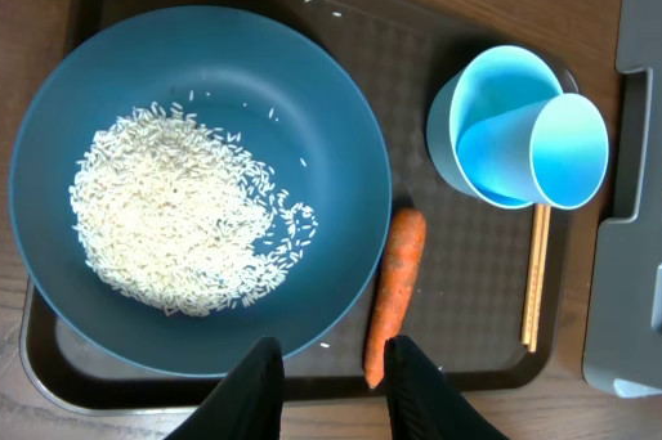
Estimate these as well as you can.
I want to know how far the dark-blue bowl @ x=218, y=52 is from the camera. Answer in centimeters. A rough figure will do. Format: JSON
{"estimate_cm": 25}

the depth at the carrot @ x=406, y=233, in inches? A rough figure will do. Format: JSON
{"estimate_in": 12}

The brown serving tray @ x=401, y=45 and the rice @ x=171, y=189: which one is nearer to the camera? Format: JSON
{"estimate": "rice"}

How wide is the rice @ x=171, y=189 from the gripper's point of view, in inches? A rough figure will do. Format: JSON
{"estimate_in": 6}

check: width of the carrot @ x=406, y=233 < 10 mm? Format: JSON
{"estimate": false}

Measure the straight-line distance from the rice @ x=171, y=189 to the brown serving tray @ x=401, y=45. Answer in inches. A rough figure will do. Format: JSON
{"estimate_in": 8}

